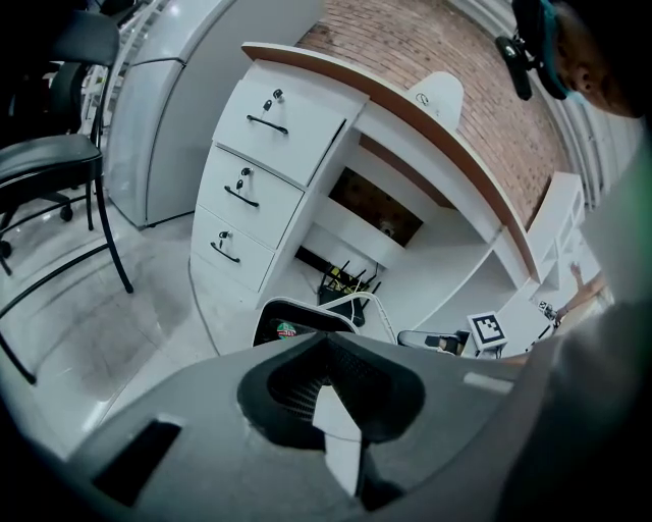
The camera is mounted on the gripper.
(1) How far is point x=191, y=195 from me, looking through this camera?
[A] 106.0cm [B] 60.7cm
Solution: [B]
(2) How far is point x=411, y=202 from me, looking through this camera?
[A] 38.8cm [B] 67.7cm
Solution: [B]
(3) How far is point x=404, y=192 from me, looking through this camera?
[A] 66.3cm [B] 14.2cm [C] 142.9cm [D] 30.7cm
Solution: [A]
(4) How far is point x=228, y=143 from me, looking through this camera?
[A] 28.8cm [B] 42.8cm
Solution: [A]
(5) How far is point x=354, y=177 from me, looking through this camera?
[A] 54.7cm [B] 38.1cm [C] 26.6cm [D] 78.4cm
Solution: [D]
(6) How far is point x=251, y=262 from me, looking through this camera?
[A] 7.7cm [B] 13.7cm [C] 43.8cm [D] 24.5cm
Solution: [C]
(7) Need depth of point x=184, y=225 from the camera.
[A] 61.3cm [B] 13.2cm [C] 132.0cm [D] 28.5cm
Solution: [A]
